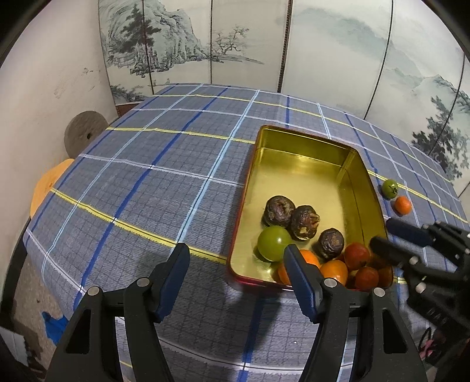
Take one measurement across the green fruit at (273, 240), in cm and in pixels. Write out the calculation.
Real size ≈ 3.5 cm
Edges: (264, 258), (282, 227)
Size in pixels = √((282 - 264)² + (258 - 227)²) = 36 px
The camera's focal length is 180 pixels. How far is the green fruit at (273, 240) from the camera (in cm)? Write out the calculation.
Depth = focal length · real size / size in pixels = 180 · 3.5 / 36 = 17.5 cm
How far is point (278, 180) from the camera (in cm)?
26.0
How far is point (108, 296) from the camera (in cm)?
6.2
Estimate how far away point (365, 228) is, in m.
0.203
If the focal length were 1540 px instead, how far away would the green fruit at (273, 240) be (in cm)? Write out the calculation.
Depth = focal length · real size / size in pixels = 1540 · 3.5 / 36 = 149.7 cm
